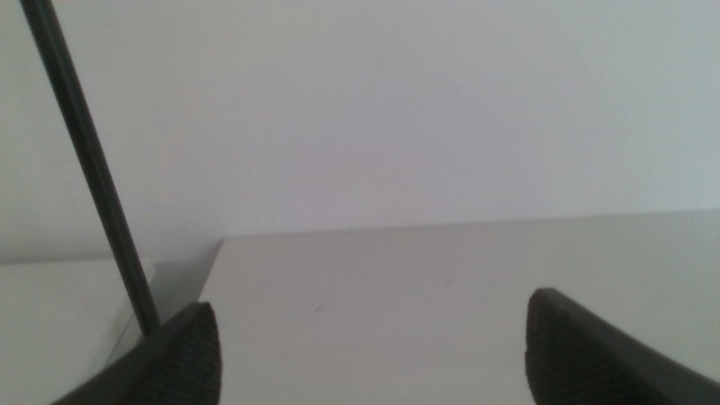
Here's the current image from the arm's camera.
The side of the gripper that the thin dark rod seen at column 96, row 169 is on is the left.
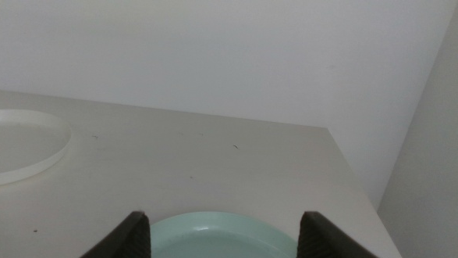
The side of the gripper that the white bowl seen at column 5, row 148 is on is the left.
